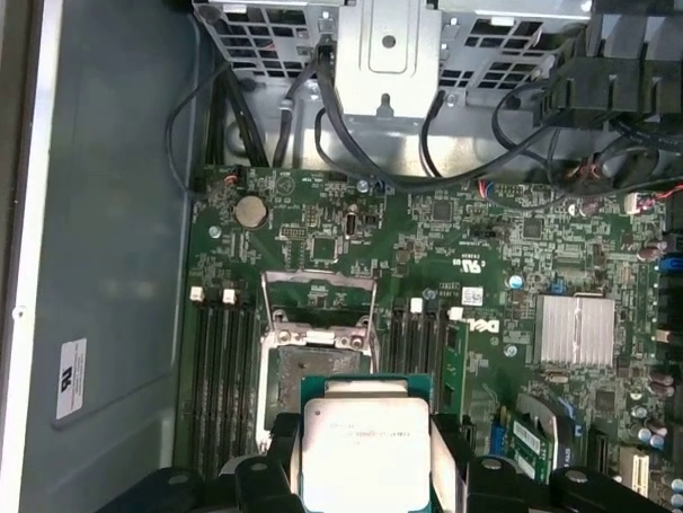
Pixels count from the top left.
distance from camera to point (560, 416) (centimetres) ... 21.7
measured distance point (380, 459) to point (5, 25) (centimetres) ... 18.9
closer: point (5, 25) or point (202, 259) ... point (5, 25)
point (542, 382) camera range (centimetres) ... 28.2
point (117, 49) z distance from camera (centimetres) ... 19.6
